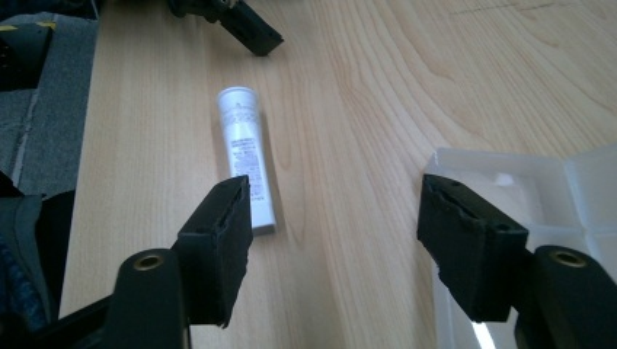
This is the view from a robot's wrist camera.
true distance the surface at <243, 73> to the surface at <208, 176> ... 3 in
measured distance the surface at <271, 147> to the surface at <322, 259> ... 3 in
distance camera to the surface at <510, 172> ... 8 in
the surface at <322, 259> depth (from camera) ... 7 in
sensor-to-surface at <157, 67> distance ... 9 in
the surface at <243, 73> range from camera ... 9 in
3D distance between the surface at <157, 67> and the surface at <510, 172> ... 10 in
